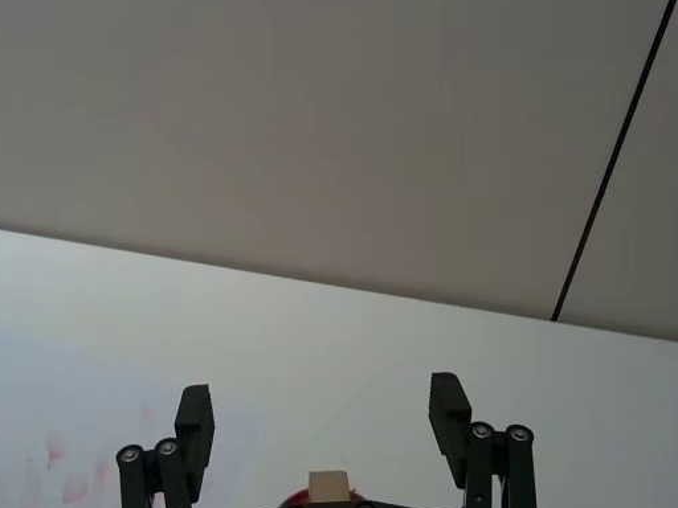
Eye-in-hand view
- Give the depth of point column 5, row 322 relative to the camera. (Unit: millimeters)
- about 372 mm
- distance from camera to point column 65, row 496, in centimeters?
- about 26.6 cm
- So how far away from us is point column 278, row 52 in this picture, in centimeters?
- about 36.2 cm
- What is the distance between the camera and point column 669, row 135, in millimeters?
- about 344 mm
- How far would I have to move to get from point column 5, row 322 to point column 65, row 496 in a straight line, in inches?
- about 6.6 in
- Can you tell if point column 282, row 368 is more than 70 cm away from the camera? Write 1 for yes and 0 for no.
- 0
